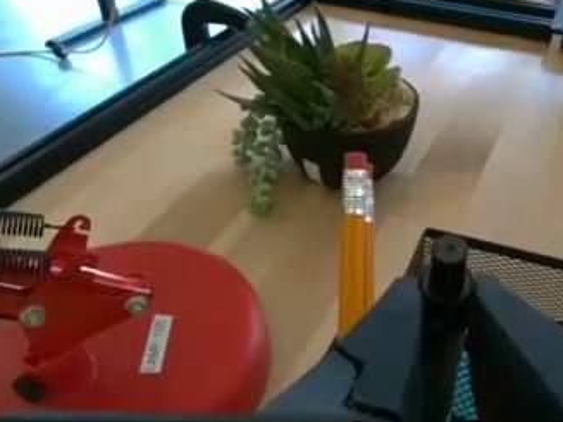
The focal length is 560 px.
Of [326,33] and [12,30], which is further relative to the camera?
[12,30]

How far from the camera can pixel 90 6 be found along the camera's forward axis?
3331 mm

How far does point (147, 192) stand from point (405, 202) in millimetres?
184

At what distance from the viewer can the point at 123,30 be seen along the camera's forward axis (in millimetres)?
3076

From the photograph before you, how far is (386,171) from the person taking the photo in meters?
0.400

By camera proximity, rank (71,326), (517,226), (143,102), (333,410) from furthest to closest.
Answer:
(143,102), (517,226), (71,326), (333,410)

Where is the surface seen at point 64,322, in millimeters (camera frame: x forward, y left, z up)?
(242, 85, -45)

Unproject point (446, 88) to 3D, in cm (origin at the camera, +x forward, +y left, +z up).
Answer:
(51.9, -15.9, 11.8)

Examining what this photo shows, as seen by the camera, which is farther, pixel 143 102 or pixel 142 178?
pixel 143 102

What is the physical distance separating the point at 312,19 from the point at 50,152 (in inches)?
13.93

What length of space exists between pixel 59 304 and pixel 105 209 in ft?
0.589

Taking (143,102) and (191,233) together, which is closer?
(191,233)

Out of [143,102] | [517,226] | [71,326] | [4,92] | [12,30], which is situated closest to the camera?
[71,326]

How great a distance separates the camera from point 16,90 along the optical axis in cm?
259.4

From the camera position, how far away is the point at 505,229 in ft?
1.170

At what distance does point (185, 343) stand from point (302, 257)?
103 millimetres

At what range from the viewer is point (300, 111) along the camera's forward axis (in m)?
0.351

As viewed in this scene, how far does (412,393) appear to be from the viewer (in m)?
0.068

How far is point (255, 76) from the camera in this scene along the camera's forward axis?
0.355 m

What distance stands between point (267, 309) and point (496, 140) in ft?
0.816

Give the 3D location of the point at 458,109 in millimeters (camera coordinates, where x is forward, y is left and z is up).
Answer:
(488, -161, 93)

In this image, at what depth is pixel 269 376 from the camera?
290 millimetres

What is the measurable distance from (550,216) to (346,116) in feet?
0.519
